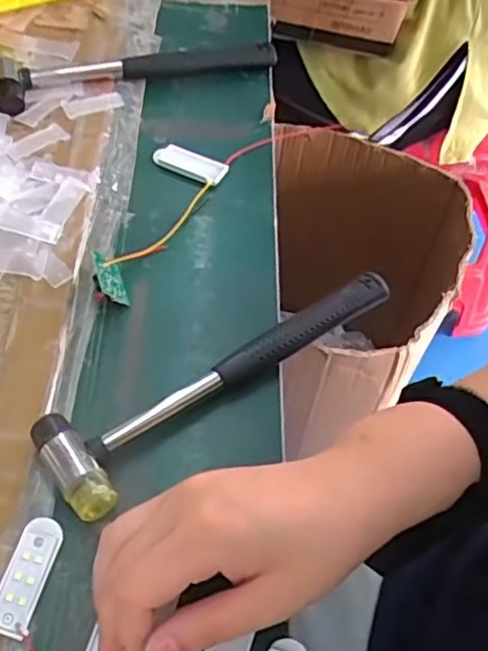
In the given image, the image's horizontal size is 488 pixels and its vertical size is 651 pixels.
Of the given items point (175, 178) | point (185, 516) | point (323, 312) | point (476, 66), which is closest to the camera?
point (185, 516)

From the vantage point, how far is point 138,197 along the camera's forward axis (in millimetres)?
485

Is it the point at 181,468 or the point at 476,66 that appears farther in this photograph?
the point at 476,66

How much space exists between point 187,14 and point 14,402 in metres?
0.436

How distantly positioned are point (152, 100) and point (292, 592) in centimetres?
42.1

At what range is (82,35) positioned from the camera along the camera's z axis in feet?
1.913

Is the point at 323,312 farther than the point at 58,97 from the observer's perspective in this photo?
No

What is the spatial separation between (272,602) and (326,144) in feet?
2.513

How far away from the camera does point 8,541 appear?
0.324 metres

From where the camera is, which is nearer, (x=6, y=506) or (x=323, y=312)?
(x=6, y=506)

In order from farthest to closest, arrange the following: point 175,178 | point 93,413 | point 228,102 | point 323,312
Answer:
point 228,102 → point 175,178 → point 323,312 → point 93,413

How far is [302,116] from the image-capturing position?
92.4cm

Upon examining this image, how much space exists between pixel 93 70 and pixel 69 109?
0.042 meters

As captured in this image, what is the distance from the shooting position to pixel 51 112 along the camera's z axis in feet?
1.719

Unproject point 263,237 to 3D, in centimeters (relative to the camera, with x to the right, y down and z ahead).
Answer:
(1.3, -6.2, 46.6)

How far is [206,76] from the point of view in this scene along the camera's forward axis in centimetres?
57.8

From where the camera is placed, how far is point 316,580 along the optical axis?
271mm

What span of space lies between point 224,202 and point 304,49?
0.461m

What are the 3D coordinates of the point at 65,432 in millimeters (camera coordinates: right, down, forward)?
(-95, 57, 343)

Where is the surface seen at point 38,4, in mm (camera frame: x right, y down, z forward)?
(-185, -288, 593)

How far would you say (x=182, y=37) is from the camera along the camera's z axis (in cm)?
61.7

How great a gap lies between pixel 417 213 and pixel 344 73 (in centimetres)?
20.6

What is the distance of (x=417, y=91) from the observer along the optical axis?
2.871ft
